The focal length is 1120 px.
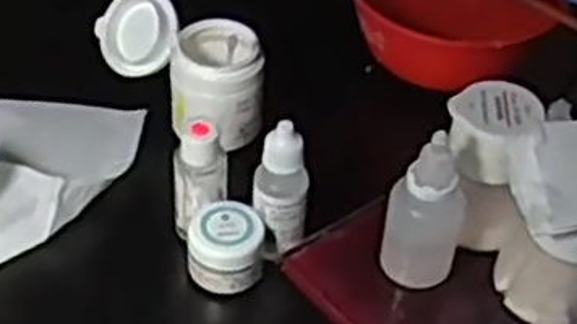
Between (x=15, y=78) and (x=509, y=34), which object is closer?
(x=509, y=34)

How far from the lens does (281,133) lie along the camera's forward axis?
459 mm

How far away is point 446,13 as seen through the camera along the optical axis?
0.582 m

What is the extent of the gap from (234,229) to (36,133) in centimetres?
12.5

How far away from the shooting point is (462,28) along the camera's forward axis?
22.78 inches

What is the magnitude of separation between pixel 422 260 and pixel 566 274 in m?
0.061

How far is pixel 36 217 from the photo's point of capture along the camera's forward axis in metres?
0.490

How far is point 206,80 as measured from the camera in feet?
1.709

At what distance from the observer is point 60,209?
1.625 ft

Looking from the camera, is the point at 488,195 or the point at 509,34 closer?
the point at 488,195

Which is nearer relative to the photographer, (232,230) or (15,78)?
(232,230)

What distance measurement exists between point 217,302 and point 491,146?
0.137 m

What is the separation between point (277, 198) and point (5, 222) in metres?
0.121

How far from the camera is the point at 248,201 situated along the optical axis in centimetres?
48.4

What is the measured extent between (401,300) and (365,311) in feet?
0.060

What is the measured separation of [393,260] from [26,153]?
0.183 metres

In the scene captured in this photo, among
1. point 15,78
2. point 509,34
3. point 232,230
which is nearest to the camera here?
point 232,230

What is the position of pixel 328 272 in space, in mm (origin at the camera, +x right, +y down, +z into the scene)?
(17, 48, 483)

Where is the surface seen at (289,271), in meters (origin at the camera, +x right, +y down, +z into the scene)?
(0.000, 0.047, 0.484)

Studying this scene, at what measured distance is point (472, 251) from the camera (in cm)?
49.0

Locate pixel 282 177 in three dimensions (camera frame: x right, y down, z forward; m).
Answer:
(-0.003, 0.007, 0.472)

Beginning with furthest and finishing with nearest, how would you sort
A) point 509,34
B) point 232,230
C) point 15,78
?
1. point 15,78
2. point 509,34
3. point 232,230

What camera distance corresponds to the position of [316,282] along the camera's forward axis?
18.81 inches
